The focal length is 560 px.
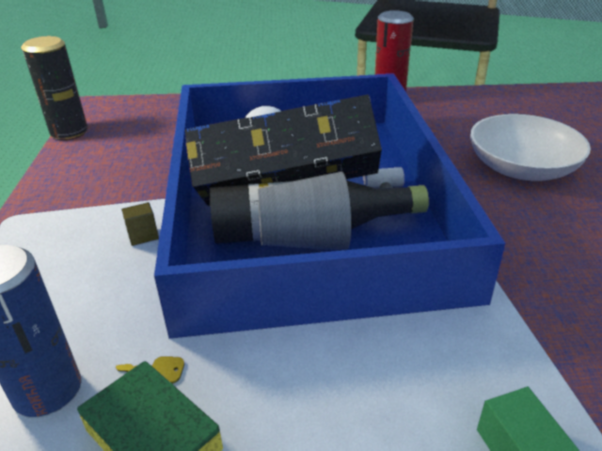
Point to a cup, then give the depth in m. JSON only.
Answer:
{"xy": [307, 213], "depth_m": 0.502}

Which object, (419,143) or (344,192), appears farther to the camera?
(419,143)

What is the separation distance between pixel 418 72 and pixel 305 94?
2033 mm

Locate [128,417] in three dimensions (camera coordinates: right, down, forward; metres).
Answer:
(-0.123, 0.138, 0.404)

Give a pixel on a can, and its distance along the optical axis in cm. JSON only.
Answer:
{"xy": [55, 86], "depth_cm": 76.2}

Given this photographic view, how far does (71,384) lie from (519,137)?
24.93 inches

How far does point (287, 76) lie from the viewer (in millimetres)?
2652

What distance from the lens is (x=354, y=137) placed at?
588mm

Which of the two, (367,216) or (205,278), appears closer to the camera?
(205,278)

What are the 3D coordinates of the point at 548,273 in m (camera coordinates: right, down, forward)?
(0.253, 0.049, 0.558)

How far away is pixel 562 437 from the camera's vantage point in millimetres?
370

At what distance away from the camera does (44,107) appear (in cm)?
78.1

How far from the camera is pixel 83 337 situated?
19.89 inches

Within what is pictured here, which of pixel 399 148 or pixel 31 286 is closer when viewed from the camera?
pixel 31 286

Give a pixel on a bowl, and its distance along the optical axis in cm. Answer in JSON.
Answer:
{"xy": [529, 147], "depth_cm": 75.9}

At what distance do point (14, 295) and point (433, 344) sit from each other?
330mm

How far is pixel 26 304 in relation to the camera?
381mm

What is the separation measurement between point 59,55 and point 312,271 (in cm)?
50.2

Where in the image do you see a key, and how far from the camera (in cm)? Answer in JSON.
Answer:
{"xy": [163, 366], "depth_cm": 47.2}

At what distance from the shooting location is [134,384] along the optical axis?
16.80 inches

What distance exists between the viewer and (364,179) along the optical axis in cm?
68.9
